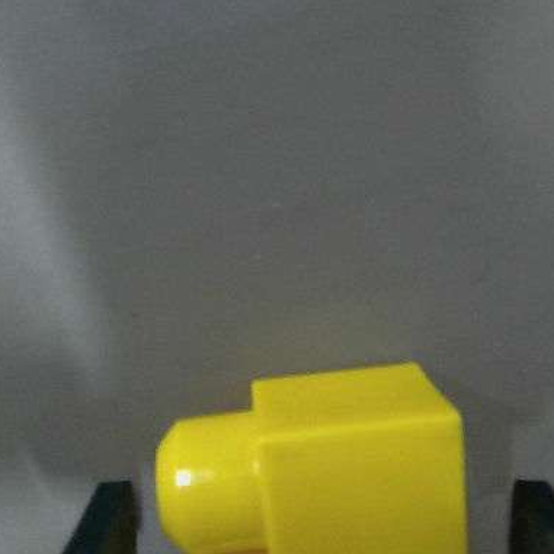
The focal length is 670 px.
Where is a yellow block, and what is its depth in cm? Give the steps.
Position in the image: (335, 482)
Edge pixels: (157, 482), (463, 482)
Size in the image = 463 - 157 = 306 px
Physical size ≈ 5.8 cm
Depth = focal length * physical size / size in the image = 670 * 5.8 / 306 = 12.7 cm
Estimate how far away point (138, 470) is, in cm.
15.4
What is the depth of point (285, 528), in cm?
12.4
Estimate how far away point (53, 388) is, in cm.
14.9
